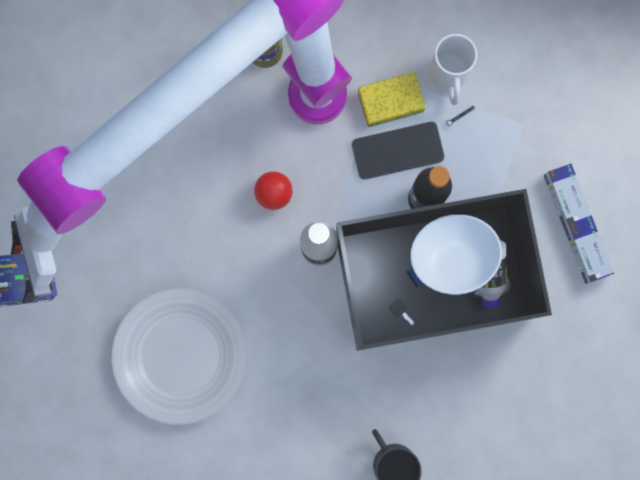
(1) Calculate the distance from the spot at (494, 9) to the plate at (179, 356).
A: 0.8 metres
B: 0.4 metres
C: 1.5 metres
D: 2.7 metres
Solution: A: 0.8 metres
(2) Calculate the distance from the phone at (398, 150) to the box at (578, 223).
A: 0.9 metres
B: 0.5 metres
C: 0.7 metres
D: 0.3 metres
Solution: D: 0.3 metres
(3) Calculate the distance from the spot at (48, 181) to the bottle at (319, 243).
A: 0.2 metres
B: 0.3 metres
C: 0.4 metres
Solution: C: 0.4 metres
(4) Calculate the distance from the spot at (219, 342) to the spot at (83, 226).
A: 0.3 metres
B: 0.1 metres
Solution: A: 0.3 metres
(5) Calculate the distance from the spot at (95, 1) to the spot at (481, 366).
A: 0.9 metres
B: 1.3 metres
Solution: A: 0.9 metres
